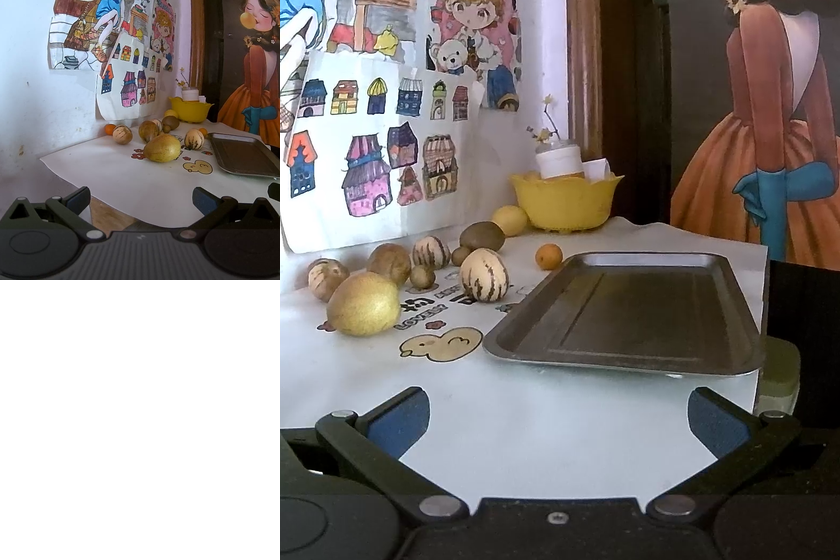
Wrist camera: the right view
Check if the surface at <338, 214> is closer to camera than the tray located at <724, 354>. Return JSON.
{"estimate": false}
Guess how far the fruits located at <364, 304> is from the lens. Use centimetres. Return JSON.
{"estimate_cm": 30.9}
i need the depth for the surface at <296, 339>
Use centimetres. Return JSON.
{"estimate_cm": 31.3}
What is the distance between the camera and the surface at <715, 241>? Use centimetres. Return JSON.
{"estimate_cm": 69.1}
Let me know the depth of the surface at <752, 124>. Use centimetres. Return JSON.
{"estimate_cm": 82.6}
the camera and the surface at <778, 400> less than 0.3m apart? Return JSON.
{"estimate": false}
